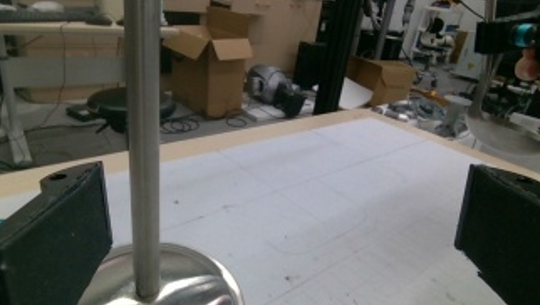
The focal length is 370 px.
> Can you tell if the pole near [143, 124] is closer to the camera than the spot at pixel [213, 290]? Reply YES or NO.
YES.
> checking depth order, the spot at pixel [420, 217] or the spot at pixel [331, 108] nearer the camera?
The spot at pixel [420, 217].
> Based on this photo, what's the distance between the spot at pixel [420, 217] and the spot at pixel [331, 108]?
130.1 cm.
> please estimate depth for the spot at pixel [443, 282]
35.0 cm.
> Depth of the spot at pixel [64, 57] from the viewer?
192.7 cm.
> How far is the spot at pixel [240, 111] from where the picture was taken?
257.0 cm.
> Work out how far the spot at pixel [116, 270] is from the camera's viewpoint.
28.5 cm.
